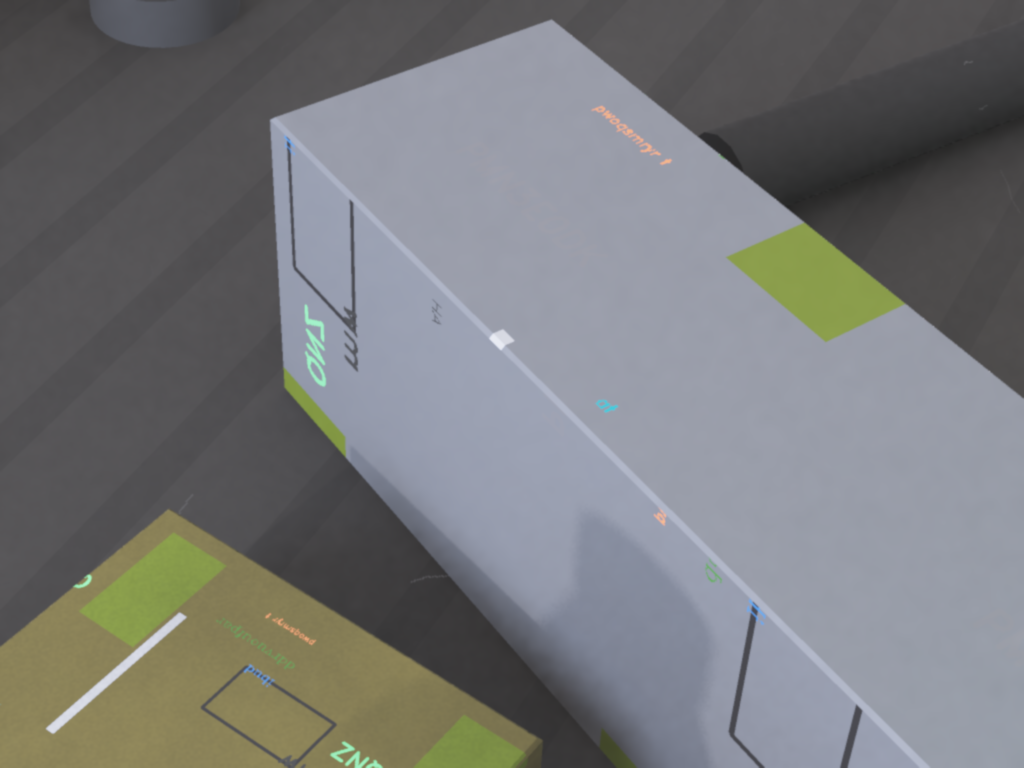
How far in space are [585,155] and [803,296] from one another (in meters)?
0.06

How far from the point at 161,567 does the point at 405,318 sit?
0.07 meters

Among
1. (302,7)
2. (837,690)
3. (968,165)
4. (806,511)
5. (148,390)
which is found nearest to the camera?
(837,690)

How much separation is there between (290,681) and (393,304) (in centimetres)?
7.7

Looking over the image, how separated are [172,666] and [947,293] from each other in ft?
0.74

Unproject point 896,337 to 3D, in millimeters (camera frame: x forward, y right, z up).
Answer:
(357, 70, 8)

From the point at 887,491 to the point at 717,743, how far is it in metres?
0.05

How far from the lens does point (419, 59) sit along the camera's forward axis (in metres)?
0.55

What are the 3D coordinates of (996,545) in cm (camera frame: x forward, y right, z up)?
(32.1, 7.9, -2.6)

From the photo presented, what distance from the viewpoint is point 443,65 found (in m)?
0.41

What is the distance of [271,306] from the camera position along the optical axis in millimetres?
472

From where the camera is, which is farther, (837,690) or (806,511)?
(806,511)

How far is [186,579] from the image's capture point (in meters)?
0.37

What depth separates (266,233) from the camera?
0.49m

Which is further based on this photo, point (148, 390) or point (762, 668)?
point (148, 390)

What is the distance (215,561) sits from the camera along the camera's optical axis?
37.4 centimetres

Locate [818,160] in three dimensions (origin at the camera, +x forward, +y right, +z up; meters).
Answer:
(0.492, 0.077, 0.056)

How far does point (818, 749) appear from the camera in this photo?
0.31 metres

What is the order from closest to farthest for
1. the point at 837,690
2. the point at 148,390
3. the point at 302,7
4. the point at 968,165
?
the point at 837,690 → the point at 148,390 → the point at 968,165 → the point at 302,7

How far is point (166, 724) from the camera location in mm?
346

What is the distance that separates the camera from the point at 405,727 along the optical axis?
0.35m

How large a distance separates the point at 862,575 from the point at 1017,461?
4.0 centimetres

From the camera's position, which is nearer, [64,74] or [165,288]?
[165,288]
